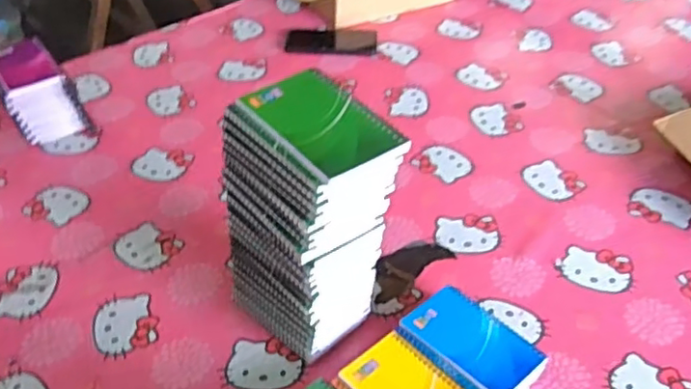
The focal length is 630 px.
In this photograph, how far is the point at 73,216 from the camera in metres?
0.836

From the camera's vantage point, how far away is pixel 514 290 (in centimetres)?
77.2

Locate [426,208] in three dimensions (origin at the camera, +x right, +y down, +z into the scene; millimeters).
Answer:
(106, 23, 876)

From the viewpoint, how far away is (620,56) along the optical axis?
3.975 feet

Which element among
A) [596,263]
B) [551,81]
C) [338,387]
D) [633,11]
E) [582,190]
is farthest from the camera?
[633,11]

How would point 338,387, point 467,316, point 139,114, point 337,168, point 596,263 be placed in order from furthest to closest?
point 139,114, point 596,263, point 467,316, point 338,387, point 337,168

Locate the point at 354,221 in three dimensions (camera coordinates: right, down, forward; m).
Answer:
(0.006, 0.025, 0.548)

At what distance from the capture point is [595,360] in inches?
27.69

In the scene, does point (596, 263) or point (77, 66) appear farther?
point (77, 66)

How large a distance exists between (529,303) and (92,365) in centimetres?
50.7

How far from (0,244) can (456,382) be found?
0.600 m

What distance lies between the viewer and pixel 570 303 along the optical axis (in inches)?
30.12

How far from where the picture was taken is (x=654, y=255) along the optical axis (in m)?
0.828

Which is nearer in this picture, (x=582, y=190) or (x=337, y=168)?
(x=337, y=168)

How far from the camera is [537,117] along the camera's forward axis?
1054mm

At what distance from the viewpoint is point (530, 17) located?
52.39 inches

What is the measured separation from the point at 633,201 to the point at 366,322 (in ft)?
1.449

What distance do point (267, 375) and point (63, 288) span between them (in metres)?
0.287

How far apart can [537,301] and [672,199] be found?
0.287 m

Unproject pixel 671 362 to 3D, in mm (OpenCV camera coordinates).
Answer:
(352, 186, 709)

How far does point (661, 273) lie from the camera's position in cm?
80.4

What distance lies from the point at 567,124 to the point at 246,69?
54.5 centimetres

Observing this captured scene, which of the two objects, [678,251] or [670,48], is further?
[670,48]
